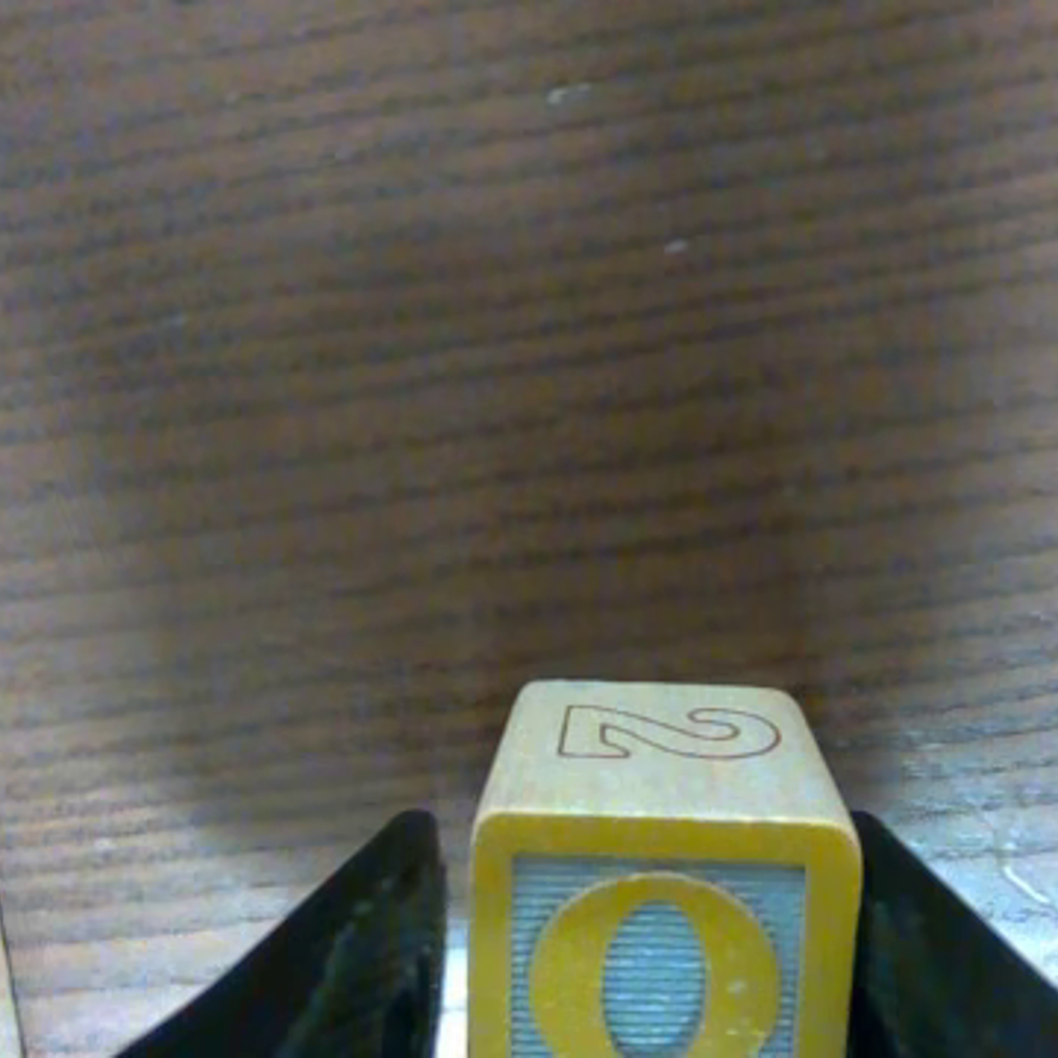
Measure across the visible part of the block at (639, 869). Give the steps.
Physical size ≈ 3.0 cm
Edge pixels: (471, 869), (859, 869)
Size in pixels = 859 − 471 = 388 px
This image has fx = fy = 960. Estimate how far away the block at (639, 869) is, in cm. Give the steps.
Depth = focal length × physical size / size in pixels = 960 × 3.0 / 388 = 7.4 cm
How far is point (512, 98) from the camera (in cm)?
9.1
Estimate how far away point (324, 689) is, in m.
0.102
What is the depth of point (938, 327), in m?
0.094
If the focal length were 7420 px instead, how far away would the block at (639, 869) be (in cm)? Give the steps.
Depth = focal length × physical size / size in pixels = 7420 × 3.0 / 388 = 57.4 cm
